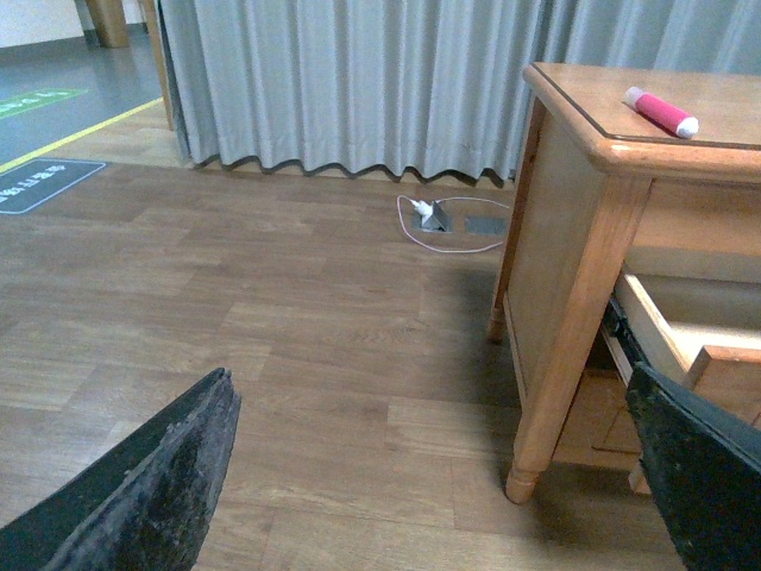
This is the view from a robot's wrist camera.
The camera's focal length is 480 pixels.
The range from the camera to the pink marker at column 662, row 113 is 0.39 m.
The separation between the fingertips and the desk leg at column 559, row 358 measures 0.44 m.
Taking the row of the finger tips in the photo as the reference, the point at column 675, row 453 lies below it.
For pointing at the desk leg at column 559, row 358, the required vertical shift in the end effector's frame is down.
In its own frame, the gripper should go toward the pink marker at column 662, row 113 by 0.23 m right and 0.00 m up.
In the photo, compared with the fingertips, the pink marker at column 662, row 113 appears higher.
